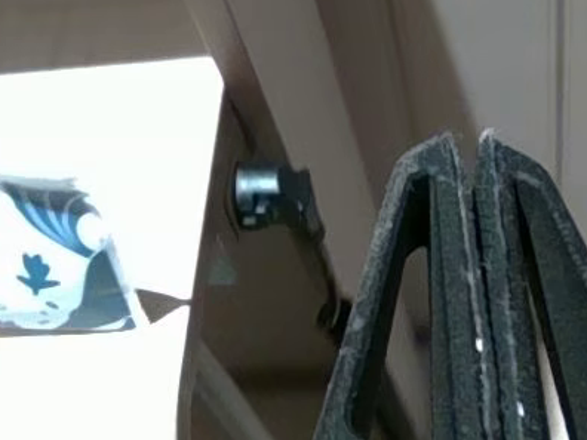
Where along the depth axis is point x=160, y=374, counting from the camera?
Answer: 40.5 cm.
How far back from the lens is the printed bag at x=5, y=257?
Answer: 45.4 cm.
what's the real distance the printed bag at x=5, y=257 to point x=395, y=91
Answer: 37.5 cm.
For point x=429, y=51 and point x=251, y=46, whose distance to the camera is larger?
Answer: Point x=429, y=51.
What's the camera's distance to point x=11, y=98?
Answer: 50.8 cm.
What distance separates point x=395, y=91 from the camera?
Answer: 74.0 cm.
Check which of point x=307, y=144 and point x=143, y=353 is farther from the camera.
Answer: Point x=307, y=144.
